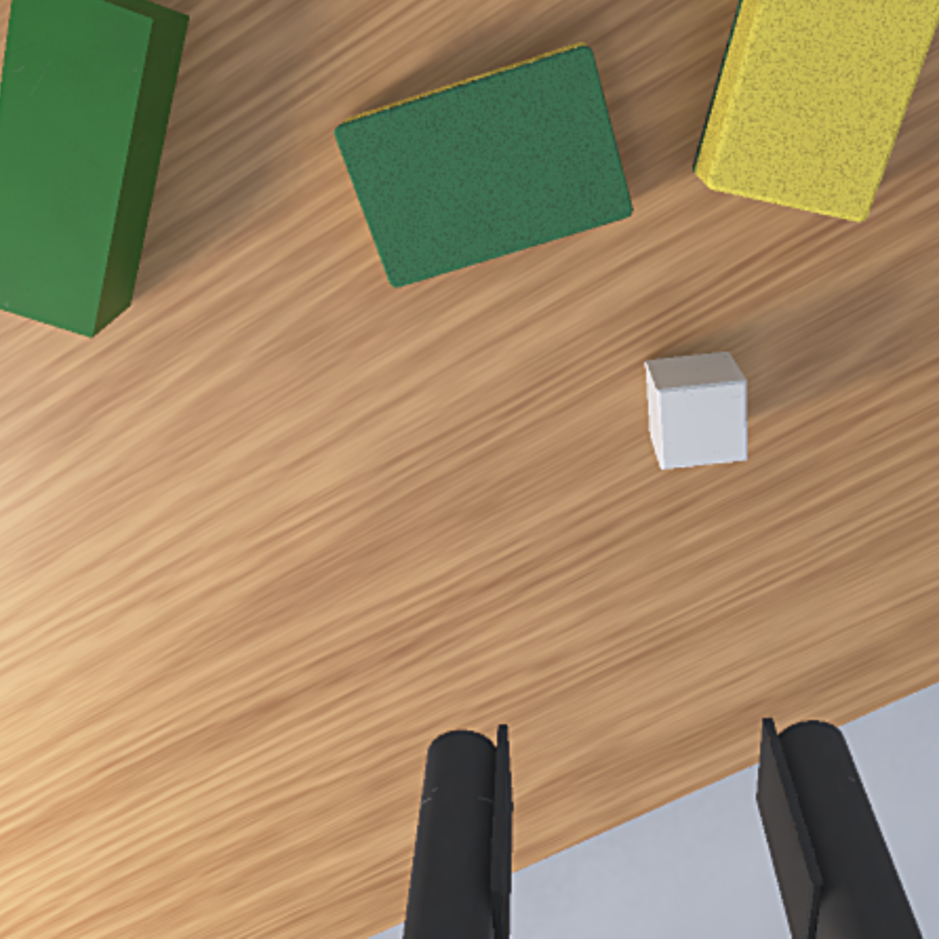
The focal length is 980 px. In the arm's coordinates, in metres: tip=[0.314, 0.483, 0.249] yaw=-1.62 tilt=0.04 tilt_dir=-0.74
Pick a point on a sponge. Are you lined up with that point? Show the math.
Sponge: at (487, 165)
Spot straight below the gripper: (547, 237)
Offset right in the image ≈ -0.025 m
Offset up in the image ≈ 0.038 m
Image right, in the arm's axes = (cos(yaw), sin(yaw)) = (cos(-1.62), sin(-1.62)) = (-0.049, -0.999)
Image up, in the arm's axes = (-sin(yaw), cos(yaw)) = (0.999, -0.049)
Move = offset right * image right + offset up * image up = -0.025 * (-0.049, -0.999) + 0.038 * (0.999, -0.049) = (0.039, 0.023) m
Target = tip + move = (0.314, 0.483) + (0.039, 0.023) = (0.353, 0.506) m
Distance to move = sqrt(0.039^2 + 0.023^2) = 0.045 m
Lined up (within 0.02 m)? 0.045 >= 0.02, so no
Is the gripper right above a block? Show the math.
Block: at (697, 409)
Spot straight below the gripper: (547, 237)
Offset right in the image ≈ 0.063 m
Offset up in the image ≈ -0.070 m
Image right, in the arm's axes = (cos(yaw), sin(yaw)) = (cos(-1.62), sin(-1.62)) = (-0.049, -0.999)
Image up, in the arm's axes = (-sin(yaw), cos(yaw)) = (0.999, -0.049)
Move = offset right * image right + offset up * image up = 0.063 * (-0.049, -0.999) + (-0.070) * (0.999, -0.049) = (-0.073, -0.060) m
Target = tip + move = (0.314, 0.483) + (-0.073, -0.060) = (0.241, 0.423) m
Distance to move = sqrt((-0.073)^2 + (-0.060)^2) = 0.094 m
Lined up (within 0.02 m)? 0.094 >= 0.02, so no
